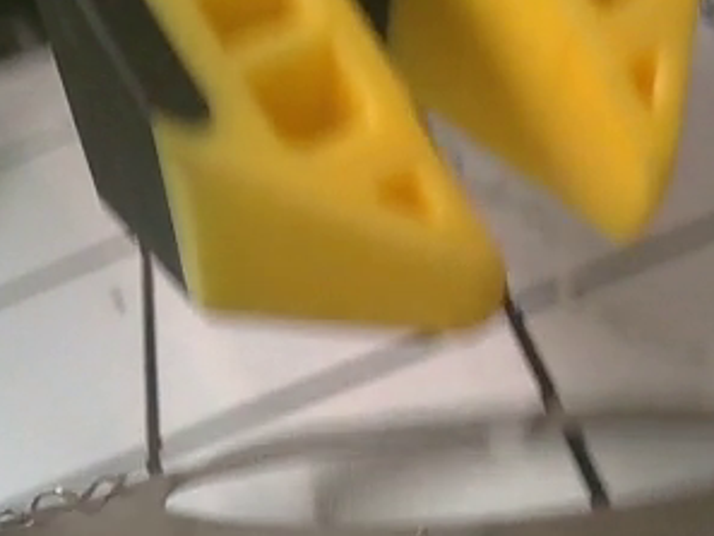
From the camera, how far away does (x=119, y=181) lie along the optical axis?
0.400 ft

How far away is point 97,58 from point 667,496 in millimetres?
141

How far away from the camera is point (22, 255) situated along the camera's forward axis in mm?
346

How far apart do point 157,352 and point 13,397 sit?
48 mm

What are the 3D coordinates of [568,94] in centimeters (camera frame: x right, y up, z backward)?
(2.6, 2.1, -11.7)

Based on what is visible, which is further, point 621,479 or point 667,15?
point 621,479

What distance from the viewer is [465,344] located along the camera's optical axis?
9.38 inches

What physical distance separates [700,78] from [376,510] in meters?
0.165

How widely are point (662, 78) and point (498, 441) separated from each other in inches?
4.71

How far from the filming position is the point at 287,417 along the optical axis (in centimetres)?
24.2

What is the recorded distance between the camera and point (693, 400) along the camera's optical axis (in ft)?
0.665

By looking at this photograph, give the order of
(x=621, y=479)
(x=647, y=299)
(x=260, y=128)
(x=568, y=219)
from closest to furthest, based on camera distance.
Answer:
(x=260, y=128) < (x=621, y=479) < (x=647, y=299) < (x=568, y=219)

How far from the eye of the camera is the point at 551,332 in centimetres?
23.1

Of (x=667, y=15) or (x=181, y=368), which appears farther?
(x=181, y=368)

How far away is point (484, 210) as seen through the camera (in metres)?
0.274

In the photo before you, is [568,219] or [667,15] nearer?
[667,15]

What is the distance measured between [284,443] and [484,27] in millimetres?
136

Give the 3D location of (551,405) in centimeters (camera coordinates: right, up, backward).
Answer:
(4.5, -3.2, -21.6)

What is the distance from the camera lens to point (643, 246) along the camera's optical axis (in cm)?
24.2

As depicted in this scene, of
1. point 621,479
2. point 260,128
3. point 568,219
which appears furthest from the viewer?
point 568,219

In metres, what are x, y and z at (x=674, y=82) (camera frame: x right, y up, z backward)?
(0.037, 0.022, -0.111)

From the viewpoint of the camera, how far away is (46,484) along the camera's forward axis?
25.5cm
